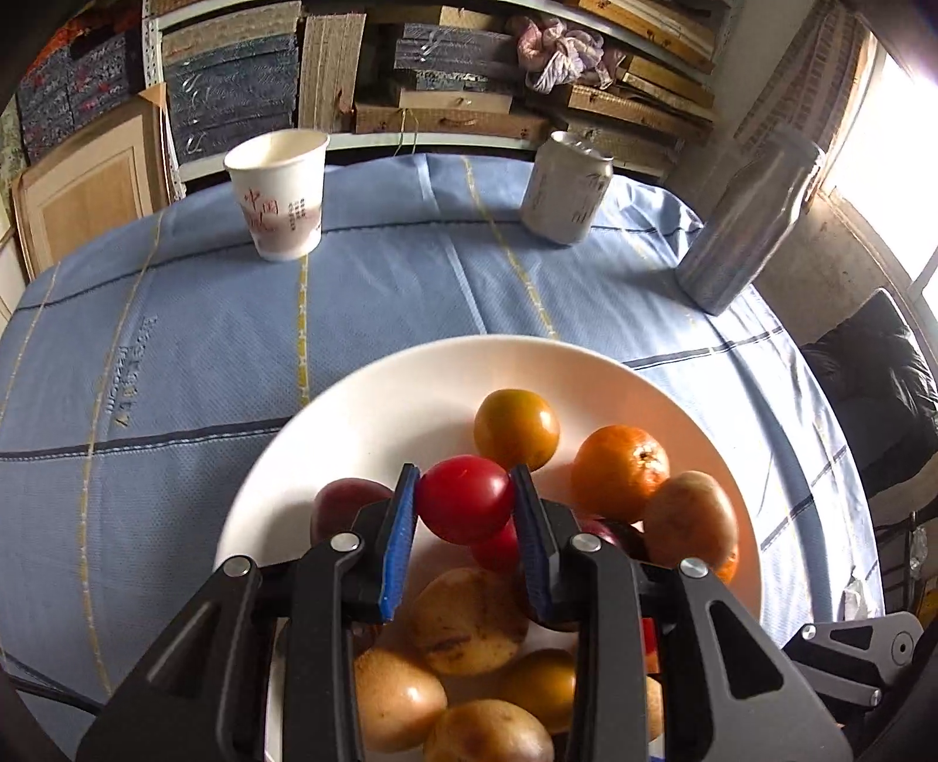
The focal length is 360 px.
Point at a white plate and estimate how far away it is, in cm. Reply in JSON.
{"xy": [405, 408], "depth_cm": 15.9}
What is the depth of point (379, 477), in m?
0.15
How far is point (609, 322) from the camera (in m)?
0.25
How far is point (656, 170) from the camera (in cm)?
112.1
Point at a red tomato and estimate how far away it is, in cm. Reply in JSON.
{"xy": [464, 498], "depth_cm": 10.3}
